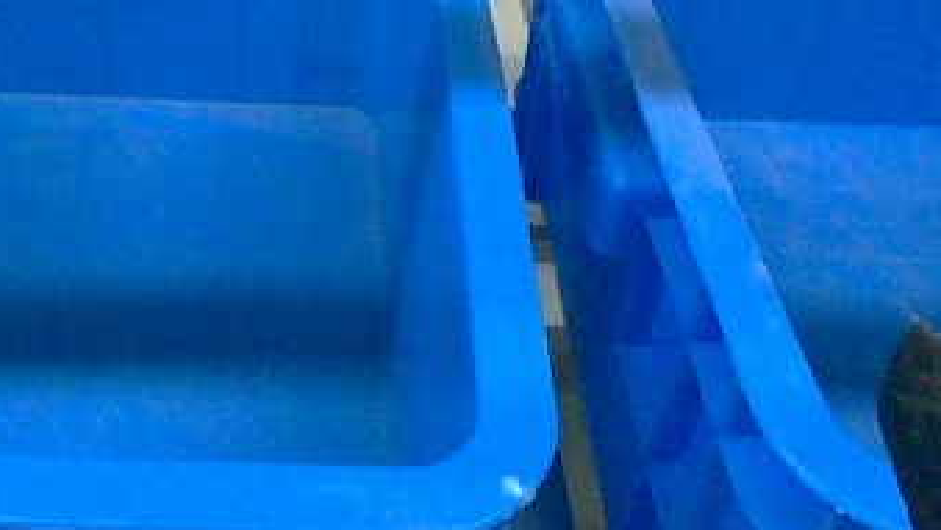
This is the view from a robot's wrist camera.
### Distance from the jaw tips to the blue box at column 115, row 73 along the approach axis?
0.384 metres

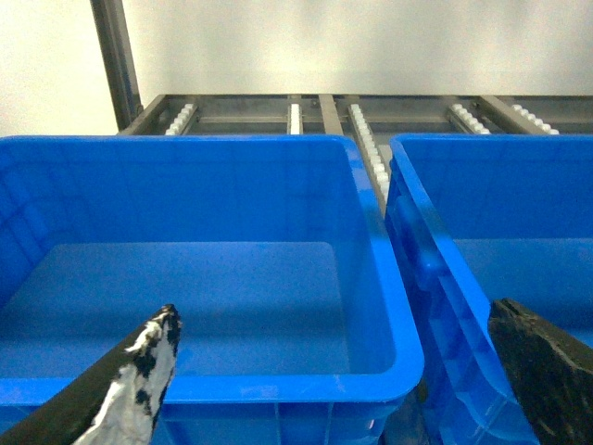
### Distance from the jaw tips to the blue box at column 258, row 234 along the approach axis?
0.365 metres

